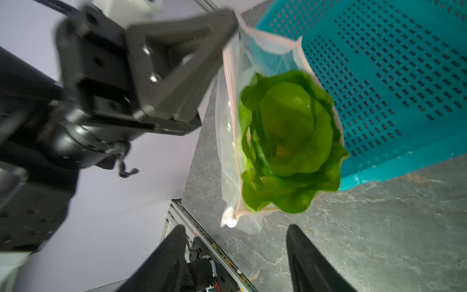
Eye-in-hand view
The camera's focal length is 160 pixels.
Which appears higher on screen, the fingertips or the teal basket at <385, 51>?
the teal basket at <385, 51>
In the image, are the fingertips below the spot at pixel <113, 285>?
no
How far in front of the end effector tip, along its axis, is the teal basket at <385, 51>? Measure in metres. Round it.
around 0.25 m
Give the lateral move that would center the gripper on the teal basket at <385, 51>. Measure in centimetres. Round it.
25 cm to the right
